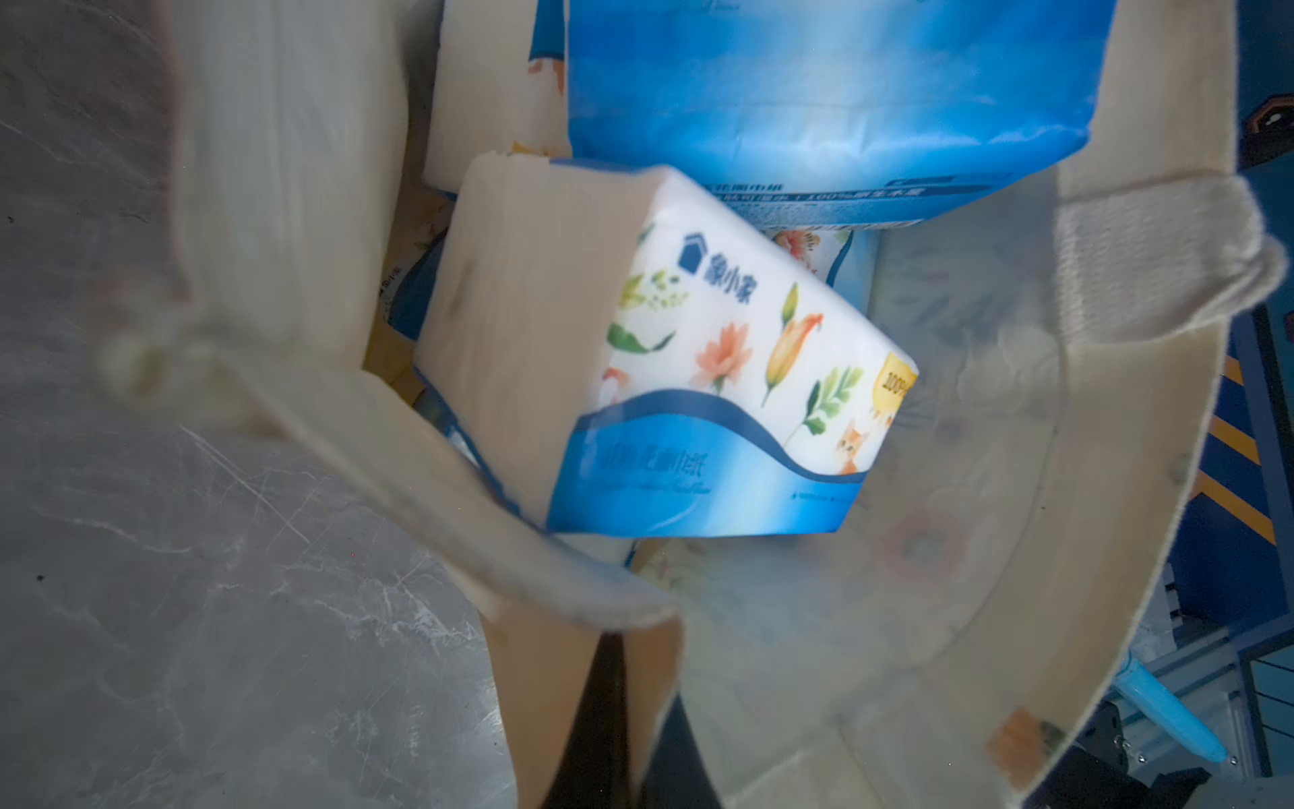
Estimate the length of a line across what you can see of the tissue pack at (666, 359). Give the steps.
Real size ~ 7.0 cm
Opposite edges: (651, 535), (682, 175)
Apparent size = sqrt((682 - 651)**2 + (535 - 175)**2) = 361 px
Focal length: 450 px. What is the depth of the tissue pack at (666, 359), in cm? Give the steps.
Depth = focal length * real size / apparent size = 450 * 7.0 / 361 = 8.7 cm
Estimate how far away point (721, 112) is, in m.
0.102
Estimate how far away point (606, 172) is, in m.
0.088
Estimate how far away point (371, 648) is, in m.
0.307
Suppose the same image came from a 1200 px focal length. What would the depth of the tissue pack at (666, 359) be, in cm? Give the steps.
Depth = focal length * real size / apparent size = 1200 * 7.0 / 361 = 23.3 cm
